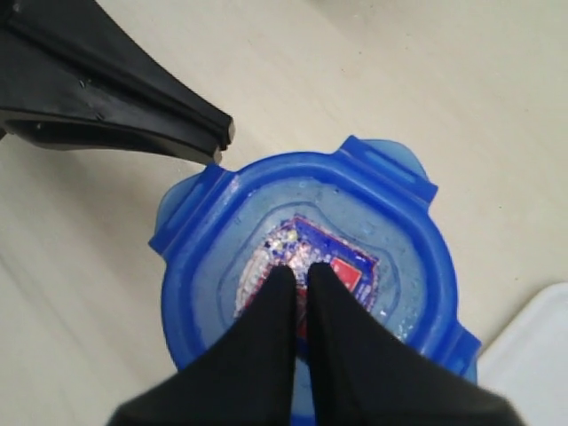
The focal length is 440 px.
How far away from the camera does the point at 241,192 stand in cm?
13.5

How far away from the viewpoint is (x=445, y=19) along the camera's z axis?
336mm

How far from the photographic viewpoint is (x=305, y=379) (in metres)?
0.121

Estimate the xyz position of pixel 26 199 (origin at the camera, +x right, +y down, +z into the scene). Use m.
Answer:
(-0.178, 0.003, 0.305)

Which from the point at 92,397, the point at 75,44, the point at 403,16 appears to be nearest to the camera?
the point at 75,44

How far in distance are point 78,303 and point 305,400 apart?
0.219 meters

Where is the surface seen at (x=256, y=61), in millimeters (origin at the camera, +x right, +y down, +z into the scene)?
(-20, -99, 328)

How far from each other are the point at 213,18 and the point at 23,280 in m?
0.230

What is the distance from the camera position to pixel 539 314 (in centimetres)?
29.1

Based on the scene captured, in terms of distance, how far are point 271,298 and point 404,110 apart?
0.256 m

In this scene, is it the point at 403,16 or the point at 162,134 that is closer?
the point at 162,134

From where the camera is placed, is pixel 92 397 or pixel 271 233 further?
pixel 92 397

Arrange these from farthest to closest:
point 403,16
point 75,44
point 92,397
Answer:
point 403,16
point 92,397
point 75,44

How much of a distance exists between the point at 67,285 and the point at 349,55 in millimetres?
254

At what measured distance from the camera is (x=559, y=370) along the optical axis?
28.9 centimetres

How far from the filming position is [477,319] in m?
0.287

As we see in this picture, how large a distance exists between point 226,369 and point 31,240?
0.927ft

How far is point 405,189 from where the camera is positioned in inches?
5.24

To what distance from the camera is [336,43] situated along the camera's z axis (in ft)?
1.082

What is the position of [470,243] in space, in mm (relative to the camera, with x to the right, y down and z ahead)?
(127, 33, 298)

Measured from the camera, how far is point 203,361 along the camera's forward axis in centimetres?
7.0

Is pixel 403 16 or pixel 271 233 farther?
pixel 403 16

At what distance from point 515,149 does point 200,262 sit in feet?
0.878
